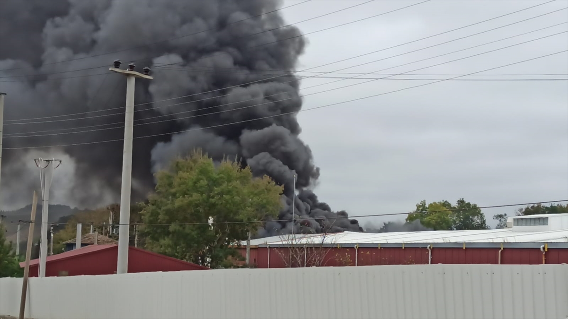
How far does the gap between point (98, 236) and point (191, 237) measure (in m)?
38.7

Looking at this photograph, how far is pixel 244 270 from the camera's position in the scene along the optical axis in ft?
55.2

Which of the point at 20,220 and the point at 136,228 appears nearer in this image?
the point at 20,220

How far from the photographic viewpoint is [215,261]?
45.7m

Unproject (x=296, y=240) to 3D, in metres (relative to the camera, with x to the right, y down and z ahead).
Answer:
(0.85, 5.72, 47.16)

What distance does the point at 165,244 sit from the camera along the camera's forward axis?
45.2 m

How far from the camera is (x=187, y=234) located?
4484 cm

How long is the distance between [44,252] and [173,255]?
37.1 feet

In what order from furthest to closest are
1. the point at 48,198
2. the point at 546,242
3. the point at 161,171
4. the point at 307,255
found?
the point at 161,171 → the point at 307,255 → the point at 48,198 → the point at 546,242

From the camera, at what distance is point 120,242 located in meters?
24.7

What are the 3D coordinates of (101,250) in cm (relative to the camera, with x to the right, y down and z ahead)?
(-1030, 516, 3788)

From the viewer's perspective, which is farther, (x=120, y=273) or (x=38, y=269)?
(x=38, y=269)

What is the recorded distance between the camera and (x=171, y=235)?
45594 millimetres

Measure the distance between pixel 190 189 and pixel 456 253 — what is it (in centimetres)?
2024

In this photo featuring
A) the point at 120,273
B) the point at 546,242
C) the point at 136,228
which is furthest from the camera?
the point at 136,228

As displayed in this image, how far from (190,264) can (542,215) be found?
68.8 ft

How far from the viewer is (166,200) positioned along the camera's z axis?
164 feet

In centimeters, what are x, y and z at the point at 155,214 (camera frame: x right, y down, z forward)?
(-952, 408, 4988)

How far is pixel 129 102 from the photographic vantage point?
26.1 metres

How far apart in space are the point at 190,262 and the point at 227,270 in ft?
90.8

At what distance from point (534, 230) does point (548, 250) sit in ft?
31.9

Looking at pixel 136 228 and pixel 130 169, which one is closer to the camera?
pixel 130 169

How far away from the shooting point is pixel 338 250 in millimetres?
42625
